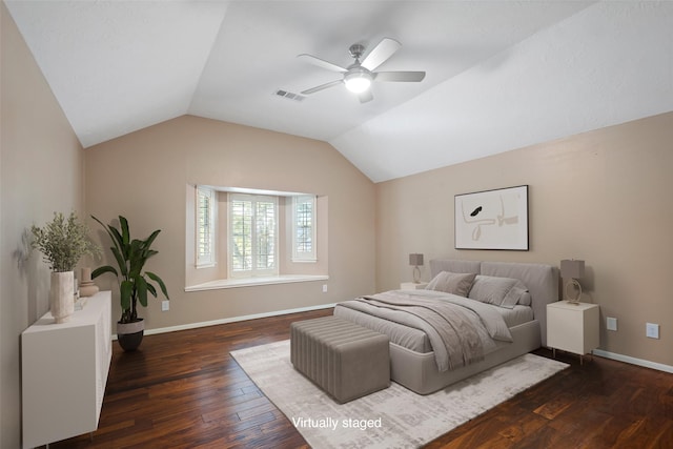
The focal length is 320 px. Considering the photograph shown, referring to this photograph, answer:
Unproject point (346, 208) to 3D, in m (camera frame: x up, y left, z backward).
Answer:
(0.31, -0.20, -6.34)

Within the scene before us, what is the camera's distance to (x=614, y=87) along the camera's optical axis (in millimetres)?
3086

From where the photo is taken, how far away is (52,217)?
101 inches

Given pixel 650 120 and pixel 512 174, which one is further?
pixel 512 174

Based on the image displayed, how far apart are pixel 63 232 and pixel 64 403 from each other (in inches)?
42.7

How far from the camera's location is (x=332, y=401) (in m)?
2.58

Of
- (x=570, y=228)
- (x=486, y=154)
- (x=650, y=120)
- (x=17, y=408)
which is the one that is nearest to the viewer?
(x=17, y=408)

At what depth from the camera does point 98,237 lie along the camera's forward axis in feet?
13.5

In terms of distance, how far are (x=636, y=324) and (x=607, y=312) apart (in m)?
0.25

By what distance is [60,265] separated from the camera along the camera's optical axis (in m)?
2.14

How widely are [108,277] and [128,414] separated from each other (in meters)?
2.29

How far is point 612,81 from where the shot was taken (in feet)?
9.98

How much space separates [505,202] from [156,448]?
15.0 feet

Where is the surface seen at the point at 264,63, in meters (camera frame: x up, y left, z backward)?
(1.66, 0.74, -3.28)

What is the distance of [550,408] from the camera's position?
2.45 metres

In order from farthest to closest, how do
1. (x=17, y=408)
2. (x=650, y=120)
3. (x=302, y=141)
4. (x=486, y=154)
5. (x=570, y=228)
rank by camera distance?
(x=302, y=141) → (x=486, y=154) → (x=570, y=228) → (x=650, y=120) → (x=17, y=408)

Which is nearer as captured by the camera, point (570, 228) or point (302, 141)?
point (570, 228)

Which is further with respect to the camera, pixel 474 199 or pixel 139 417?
pixel 474 199

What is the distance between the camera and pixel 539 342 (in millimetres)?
3760

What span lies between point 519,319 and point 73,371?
4.07 meters

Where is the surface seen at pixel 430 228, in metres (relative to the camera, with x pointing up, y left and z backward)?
(-0.07, -1.64, -5.56)

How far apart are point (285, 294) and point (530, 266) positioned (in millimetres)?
3742

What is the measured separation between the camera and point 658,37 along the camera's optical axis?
2.56 m
